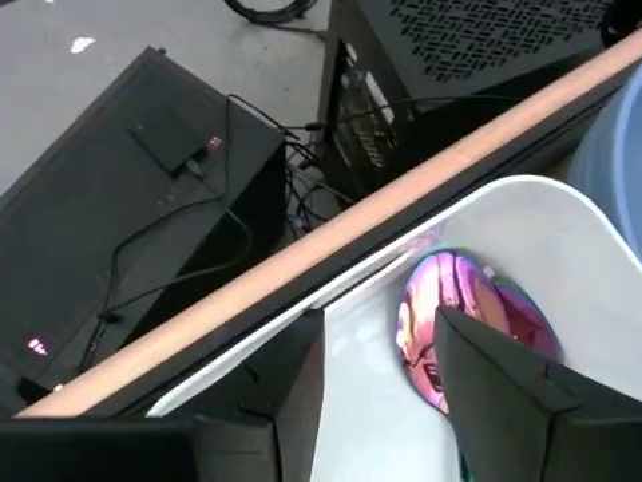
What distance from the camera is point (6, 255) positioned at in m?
0.520

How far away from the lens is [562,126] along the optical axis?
0.178 metres

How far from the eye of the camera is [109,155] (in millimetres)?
559

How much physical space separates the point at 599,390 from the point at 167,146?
0.577 metres

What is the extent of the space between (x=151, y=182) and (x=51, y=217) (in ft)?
0.408

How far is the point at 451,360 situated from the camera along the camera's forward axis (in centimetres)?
9.2

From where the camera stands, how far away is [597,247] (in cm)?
11.5

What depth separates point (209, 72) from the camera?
3.798 feet

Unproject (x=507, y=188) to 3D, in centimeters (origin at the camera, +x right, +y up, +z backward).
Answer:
(5.0, 1.4, -11.4)

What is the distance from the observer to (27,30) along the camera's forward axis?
115.6 centimetres

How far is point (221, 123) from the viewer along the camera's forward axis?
0.581 metres

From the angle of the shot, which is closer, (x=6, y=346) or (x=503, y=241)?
(x=503, y=241)

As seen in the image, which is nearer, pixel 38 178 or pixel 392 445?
pixel 392 445

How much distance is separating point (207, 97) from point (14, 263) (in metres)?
0.312

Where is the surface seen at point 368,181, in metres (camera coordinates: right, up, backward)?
(0.089, 0.110, -0.804)

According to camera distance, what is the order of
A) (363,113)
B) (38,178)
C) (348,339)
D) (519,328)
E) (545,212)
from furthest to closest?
(363,113)
(38,178)
(348,339)
(519,328)
(545,212)

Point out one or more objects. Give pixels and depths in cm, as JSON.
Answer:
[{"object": "shiny pink utensil", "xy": [450, 284], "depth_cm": 15.1}]

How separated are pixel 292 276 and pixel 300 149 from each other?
812 millimetres
